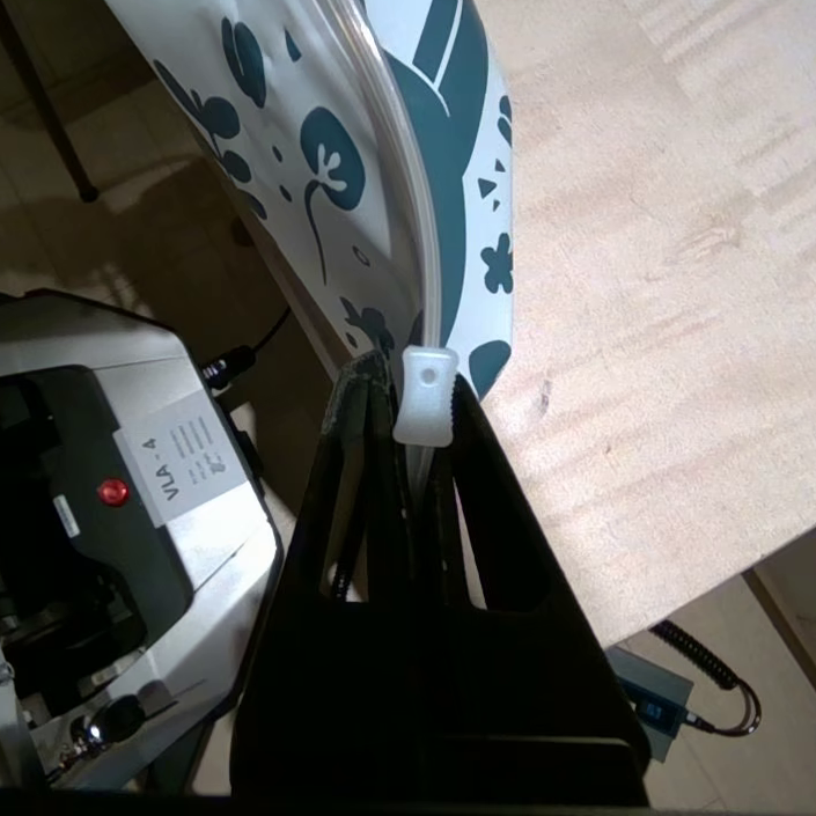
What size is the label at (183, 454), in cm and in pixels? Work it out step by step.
Real size ≈ 10.1 cm
Opposite edges: (133, 480), (227, 432)
Apparent size = √((227 − 133)² + (480 − 432)²) = 106 px
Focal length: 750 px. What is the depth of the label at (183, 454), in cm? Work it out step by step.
Depth = focal length × real size ÷ apparent size = 750 × 10.1 ÷ 106 = 71.5 cm
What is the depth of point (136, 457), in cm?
71.9
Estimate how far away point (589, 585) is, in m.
0.209
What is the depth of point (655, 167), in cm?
22.8
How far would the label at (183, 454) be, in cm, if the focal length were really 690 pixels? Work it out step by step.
Depth = focal length × real size ÷ apparent size = 690 × 10.1 ÷ 106 = 65.7 cm
